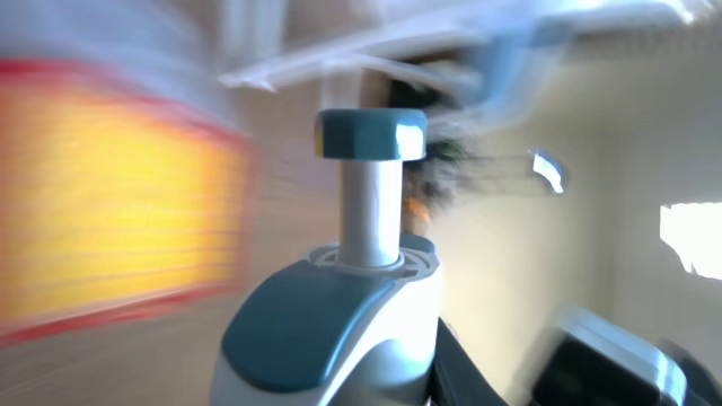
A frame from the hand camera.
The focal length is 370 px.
the spot at pixel x=297, y=141 depth estimate - 51.4 centimetres
foreground pick, the spot at pixel x=353, y=235 vs the spot at pixel x=161, y=63 - the spot at pixel x=353, y=235
which farther the spot at pixel x=148, y=323 vs the spot at pixel x=395, y=324 - the spot at pixel x=148, y=323
the spot at pixel x=606, y=241 camera depth - 164.7 centimetres
the spot at pixel x=518, y=156 camera range - 164.1 centimetres
